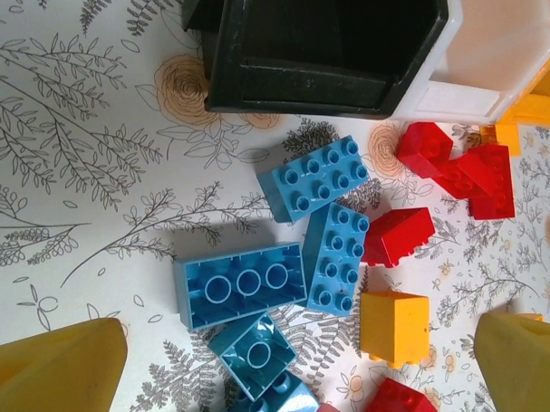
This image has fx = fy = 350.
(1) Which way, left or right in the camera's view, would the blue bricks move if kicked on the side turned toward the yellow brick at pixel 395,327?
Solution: left
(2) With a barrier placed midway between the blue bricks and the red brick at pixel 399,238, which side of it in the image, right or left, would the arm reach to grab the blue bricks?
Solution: left
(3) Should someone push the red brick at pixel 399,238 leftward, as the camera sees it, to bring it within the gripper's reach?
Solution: yes
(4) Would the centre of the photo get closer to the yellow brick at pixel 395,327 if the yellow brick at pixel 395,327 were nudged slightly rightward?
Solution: no
